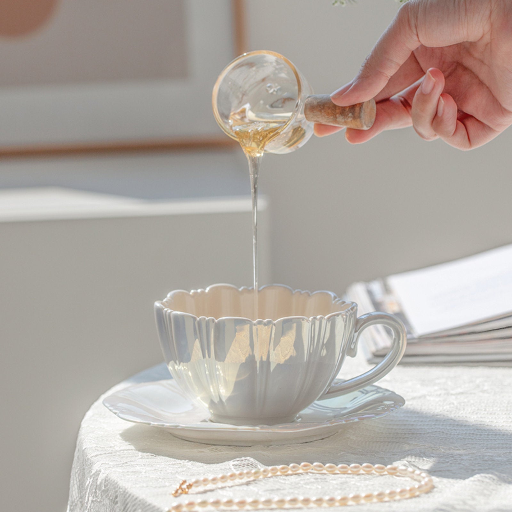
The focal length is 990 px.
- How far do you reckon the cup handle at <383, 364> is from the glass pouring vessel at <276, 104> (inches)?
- 6.8 inches
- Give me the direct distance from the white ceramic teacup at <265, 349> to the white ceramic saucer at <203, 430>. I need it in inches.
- 1.9 inches
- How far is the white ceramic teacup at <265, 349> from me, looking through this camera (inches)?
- 18.7 inches
